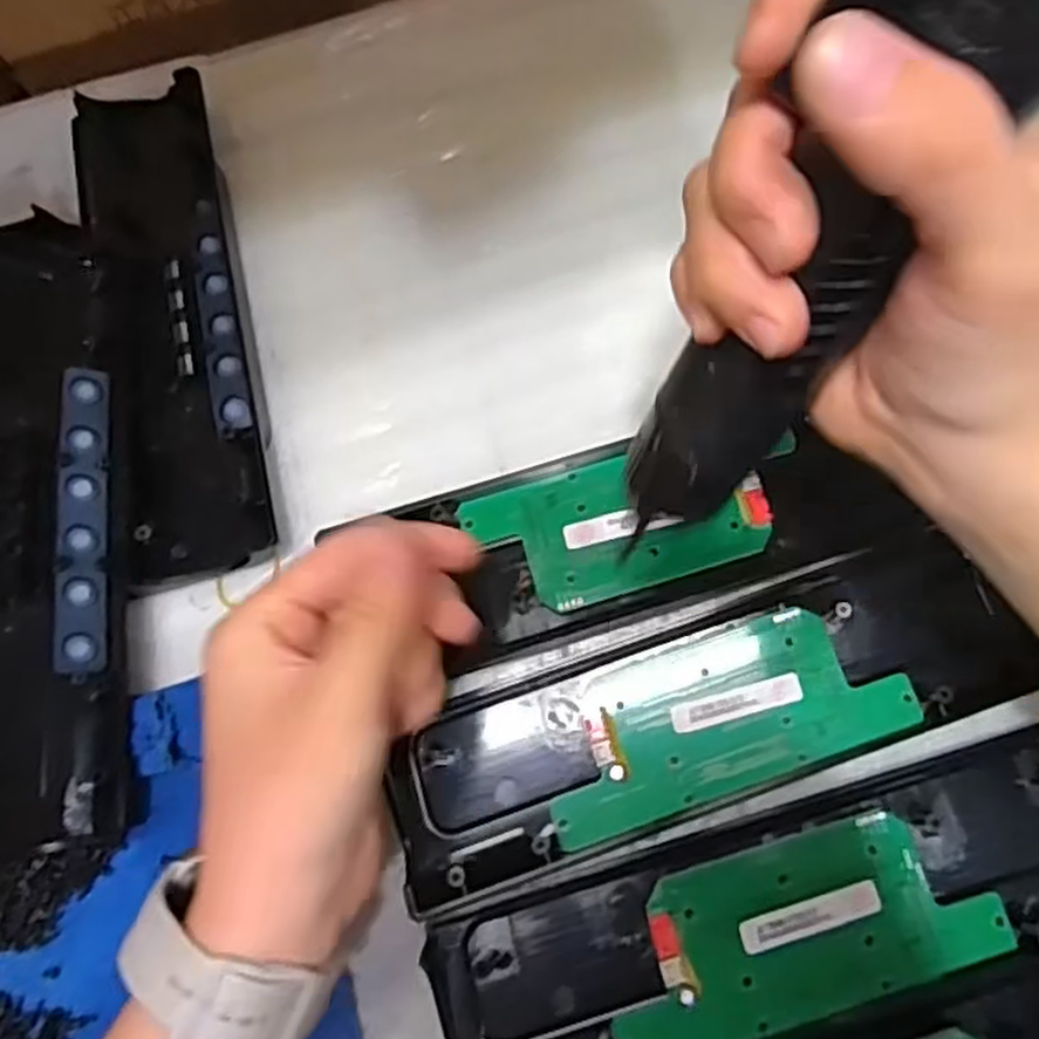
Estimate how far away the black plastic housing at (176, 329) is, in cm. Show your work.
Edge pixels: (142, 99), (212, 578)
Real size ≈ 21.4 cm
Size in the image = √((212 − 142)² + (578 − 99)²) = 484 px
Focal length ≈ 880 px
Distance from the camera = focal length × real size ÷ size in the image = 880 × 21.4 ÷ 484 = 38.9 cm
